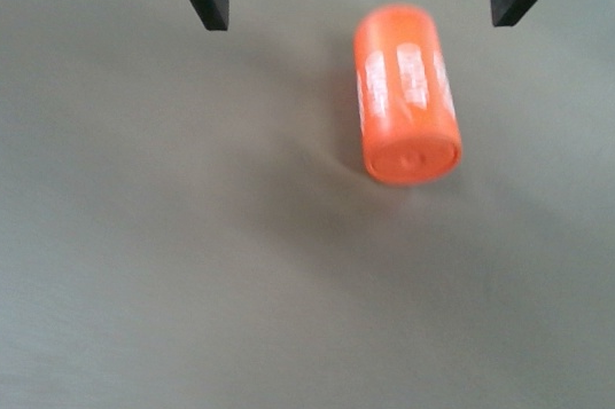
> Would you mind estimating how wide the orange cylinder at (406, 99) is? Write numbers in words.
Two inches
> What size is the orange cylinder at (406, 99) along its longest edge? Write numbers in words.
Four inches
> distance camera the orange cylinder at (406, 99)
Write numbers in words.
Eight inches
